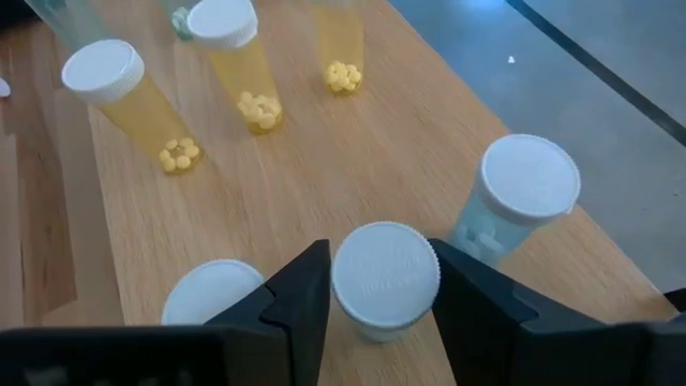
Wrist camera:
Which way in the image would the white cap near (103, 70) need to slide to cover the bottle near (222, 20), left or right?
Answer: right
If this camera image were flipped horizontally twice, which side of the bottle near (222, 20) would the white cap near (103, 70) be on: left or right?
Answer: left
